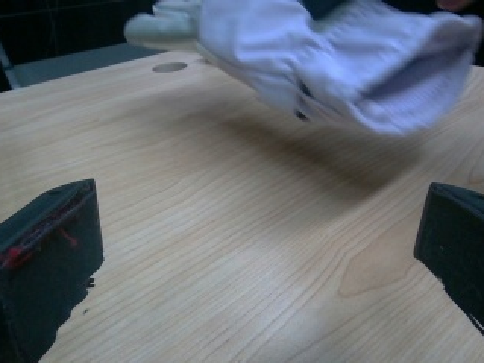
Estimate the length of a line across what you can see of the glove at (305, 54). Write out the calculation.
Physical span ≈ 24.4 cm
Edges: (128, 25), (464, 80)
Span in pixels = √((464 − 128)² + (80 − 25)²) = 340 px
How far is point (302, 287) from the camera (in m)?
0.154
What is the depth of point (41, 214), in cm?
7.1
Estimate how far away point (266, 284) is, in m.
0.157
